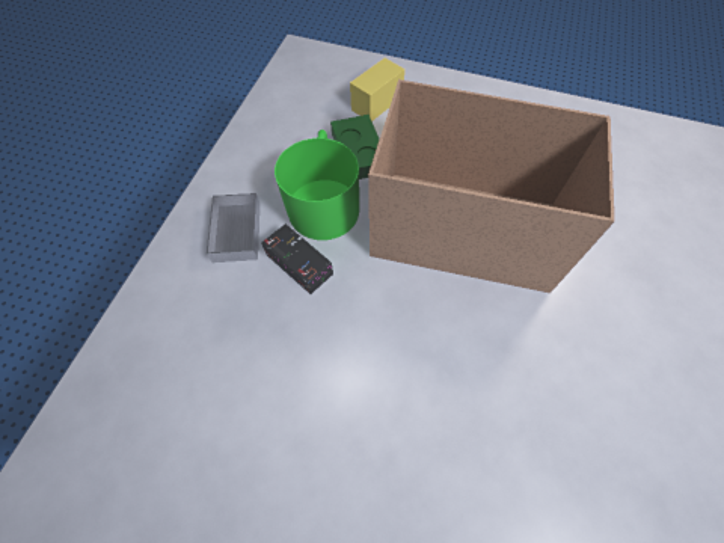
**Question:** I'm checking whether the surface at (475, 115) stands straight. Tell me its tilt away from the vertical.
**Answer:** 0 deg

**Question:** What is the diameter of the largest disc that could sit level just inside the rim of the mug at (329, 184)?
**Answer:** 8.9 cm

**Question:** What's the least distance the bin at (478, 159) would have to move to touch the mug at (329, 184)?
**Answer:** 2.5 cm

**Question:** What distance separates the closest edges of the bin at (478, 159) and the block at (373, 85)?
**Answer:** 9.9 cm

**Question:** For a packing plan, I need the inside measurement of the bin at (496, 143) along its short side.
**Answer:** 12.5 cm

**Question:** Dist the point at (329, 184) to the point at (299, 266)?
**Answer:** 13.7 cm

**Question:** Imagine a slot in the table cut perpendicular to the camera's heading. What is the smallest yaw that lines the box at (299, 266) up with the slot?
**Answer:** 44 deg

